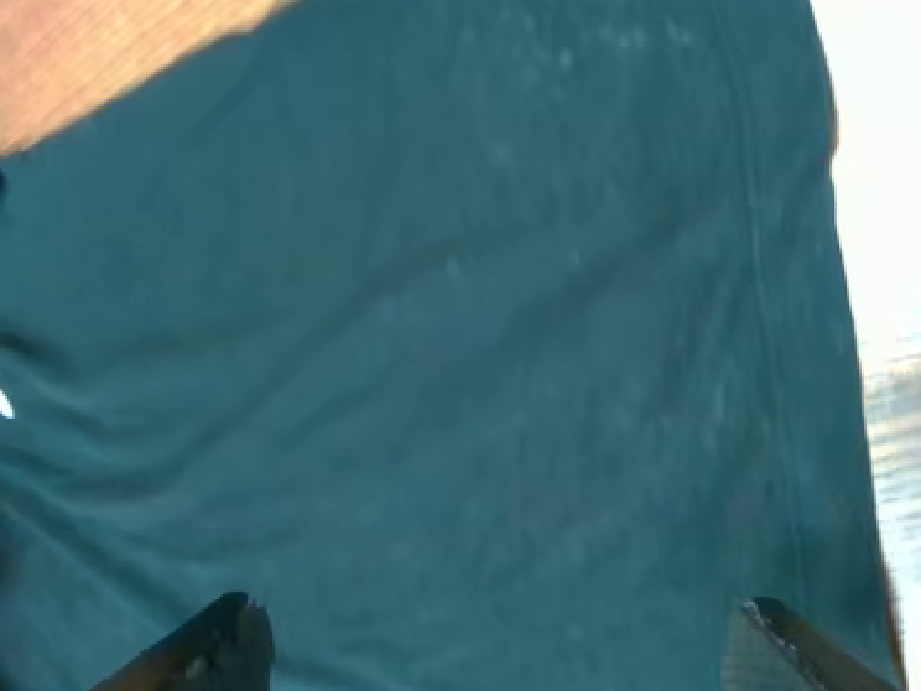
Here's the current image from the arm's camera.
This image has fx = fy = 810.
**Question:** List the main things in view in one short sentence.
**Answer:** A dark teal cloth, two dark gripper fingertips, a tan surface and a bright whitish surface are in view.

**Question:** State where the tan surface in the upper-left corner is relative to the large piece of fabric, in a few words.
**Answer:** next to the fabric's upper-left edge

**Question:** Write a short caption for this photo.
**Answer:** Dark teal cloth seen between gripper fingertips

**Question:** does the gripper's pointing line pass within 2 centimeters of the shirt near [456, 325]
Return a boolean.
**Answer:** False

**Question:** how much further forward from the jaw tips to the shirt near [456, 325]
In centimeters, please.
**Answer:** ~18.4 centimeters

